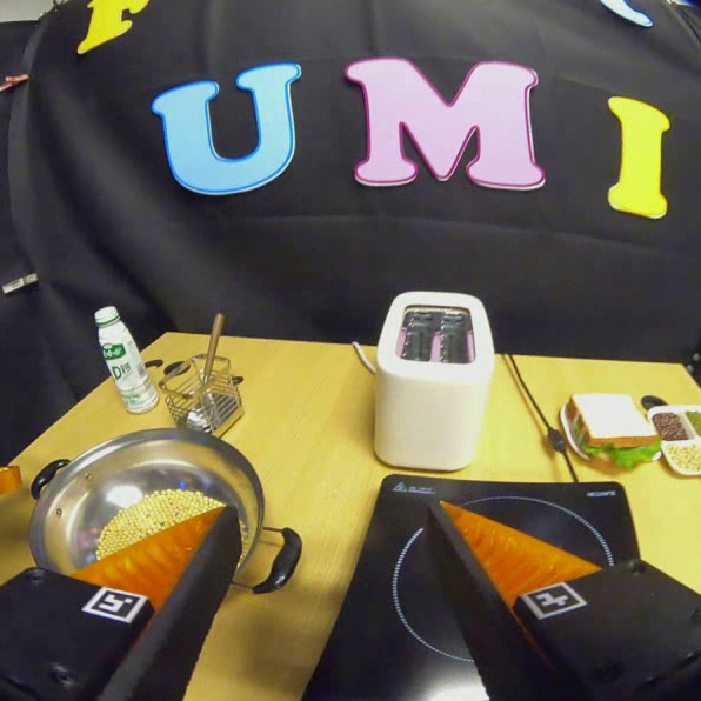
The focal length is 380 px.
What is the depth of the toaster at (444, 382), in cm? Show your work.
Actual size ~ 12.0 cm
Edge pixels: (377, 376), (489, 386)
Apparent size = sqrt((489 - 377)**2 + (386 - 376)**2) = 112 px
Depth = focal length * actual size / apparent size = 380 * 12.0 / 112 = 40.7 cm
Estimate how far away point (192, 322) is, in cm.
84.6
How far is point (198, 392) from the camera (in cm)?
53.0
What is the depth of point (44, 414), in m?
0.843
